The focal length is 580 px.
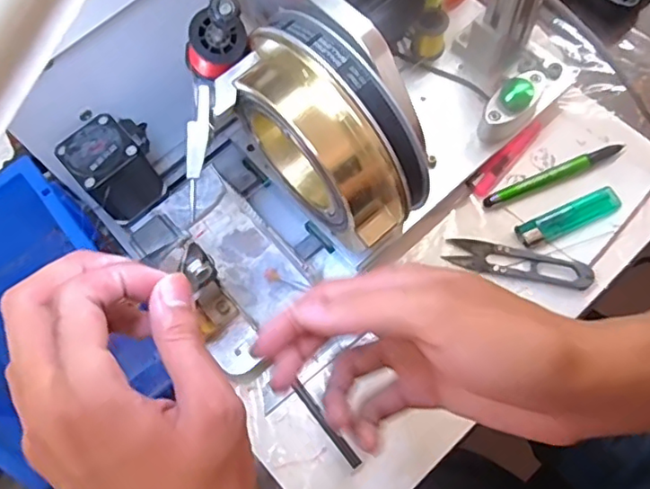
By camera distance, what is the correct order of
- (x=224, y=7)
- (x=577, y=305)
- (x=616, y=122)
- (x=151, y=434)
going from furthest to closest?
(x=616, y=122) > (x=577, y=305) > (x=224, y=7) > (x=151, y=434)

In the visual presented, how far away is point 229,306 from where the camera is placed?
40.0cm

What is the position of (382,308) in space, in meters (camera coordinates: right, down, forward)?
(0.023, 0.026, 0.233)

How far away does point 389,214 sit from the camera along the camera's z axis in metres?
0.298

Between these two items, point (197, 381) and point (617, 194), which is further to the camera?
point (617, 194)

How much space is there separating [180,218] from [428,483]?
33.0cm

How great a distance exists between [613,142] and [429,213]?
0.156m

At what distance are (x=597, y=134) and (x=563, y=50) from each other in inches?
3.55

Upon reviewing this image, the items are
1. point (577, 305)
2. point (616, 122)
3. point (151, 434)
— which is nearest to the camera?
point (151, 434)

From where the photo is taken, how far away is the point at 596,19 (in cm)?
49.7

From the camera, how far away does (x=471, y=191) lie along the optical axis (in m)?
0.446

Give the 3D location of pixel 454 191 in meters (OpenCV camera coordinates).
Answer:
(0.099, -0.041, 0.443)

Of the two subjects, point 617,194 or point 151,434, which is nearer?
point 151,434

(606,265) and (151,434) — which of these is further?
(606,265)

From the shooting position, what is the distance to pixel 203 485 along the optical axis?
0.671ft

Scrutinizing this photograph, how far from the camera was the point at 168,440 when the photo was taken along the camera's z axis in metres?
0.201

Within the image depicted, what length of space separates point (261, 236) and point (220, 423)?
0.226 metres

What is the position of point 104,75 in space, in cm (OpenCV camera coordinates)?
(-14.4, -11.1, 38.2)

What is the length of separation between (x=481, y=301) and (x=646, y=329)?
6.9 centimetres

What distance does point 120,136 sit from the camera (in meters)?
0.357

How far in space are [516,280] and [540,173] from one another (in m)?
0.087

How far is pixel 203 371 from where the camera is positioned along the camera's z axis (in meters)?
0.220

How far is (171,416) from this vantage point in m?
0.214
